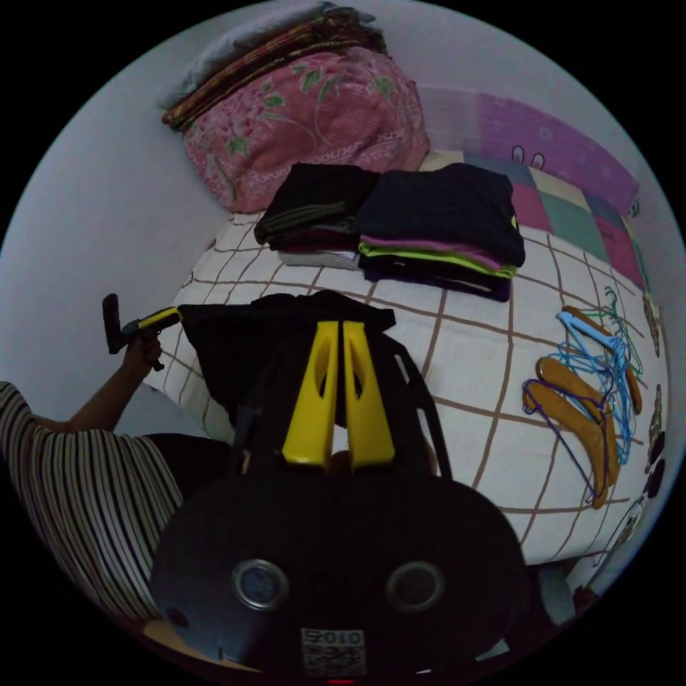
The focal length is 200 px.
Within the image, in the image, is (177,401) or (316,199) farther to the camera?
(177,401)

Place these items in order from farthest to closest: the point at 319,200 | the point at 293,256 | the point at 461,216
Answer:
the point at 293,256 → the point at 319,200 → the point at 461,216

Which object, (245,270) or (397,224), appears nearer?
(397,224)

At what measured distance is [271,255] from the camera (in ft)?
3.160

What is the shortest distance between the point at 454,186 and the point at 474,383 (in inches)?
22.18

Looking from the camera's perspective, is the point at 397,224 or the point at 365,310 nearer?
the point at 397,224

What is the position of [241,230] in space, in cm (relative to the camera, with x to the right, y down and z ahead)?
(-70.5, -85.4, 118.0)

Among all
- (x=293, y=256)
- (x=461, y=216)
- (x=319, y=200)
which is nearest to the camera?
(x=461, y=216)

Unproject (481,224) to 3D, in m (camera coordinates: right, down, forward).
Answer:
(0.345, -0.312, 0.365)

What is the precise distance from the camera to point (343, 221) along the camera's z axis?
1.785 feet

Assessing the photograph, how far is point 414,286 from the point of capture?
653 millimetres

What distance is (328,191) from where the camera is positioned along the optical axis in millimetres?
551

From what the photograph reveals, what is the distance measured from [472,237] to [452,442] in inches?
20.47

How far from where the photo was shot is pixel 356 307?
0.645 meters

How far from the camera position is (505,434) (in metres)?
0.412

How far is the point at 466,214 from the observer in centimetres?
37.9

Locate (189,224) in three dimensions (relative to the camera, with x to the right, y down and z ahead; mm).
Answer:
(-1025, -863, 976)

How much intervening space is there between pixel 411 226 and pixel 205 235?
1424 millimetres

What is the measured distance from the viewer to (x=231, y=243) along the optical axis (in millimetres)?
1150

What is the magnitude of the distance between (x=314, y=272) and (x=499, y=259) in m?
0.672

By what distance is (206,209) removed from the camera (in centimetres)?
103.2

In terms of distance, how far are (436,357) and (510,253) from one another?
35.1cm

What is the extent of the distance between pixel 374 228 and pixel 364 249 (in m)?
0.117
